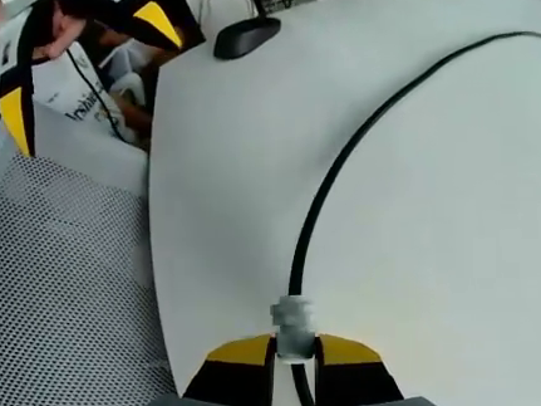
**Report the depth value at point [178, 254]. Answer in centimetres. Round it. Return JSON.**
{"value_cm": 19}

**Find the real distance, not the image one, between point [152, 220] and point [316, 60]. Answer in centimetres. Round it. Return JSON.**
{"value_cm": 23}

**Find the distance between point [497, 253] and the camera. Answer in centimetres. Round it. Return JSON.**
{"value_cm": 12}

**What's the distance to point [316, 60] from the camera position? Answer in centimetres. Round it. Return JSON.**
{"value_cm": 25}

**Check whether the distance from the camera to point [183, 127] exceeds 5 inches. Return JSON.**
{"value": true}

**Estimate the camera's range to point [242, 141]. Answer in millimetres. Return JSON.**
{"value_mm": 222}

